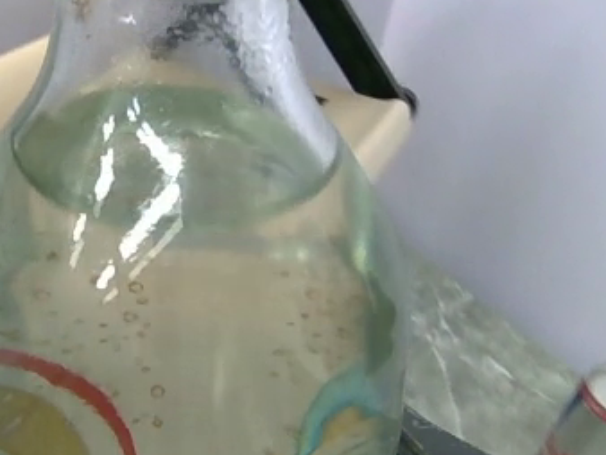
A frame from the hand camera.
The camera is separated from the surface at column 278, row 309 by 73 millimeters.
The straight-line distance between the surface at column 278, row 309 and the surface at column 517, row 160 is 643 millimeters.
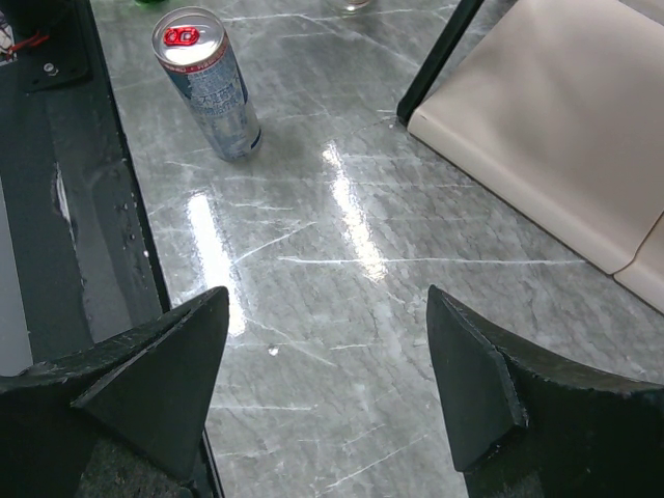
The camera is separated from the surface at column 432, row 438 by 328 millimeters.
The straight-line distance between the surface at column 563, row 83 and the surface at column 546, row 93 is 22 millimeters.
